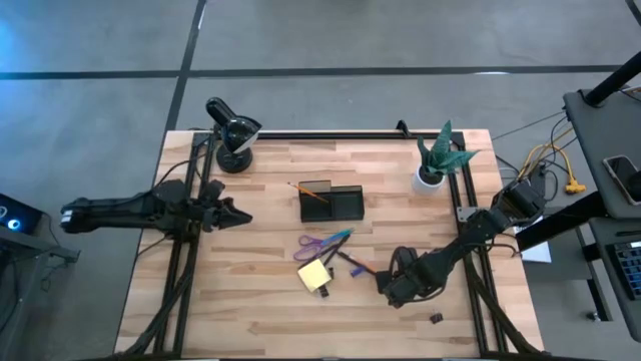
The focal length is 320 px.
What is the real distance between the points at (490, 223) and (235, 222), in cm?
58.4
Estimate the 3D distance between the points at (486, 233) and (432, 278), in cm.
15.8
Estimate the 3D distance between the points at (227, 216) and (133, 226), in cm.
30.4
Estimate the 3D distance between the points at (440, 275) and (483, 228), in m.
0.143
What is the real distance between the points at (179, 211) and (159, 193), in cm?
8.7
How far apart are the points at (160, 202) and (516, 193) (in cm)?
80.0
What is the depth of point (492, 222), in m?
0.644
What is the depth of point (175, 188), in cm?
73.6
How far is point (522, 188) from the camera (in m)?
0.660
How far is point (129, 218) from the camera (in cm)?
88.1
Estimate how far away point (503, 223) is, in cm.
63.9
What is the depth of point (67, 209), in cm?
82.9
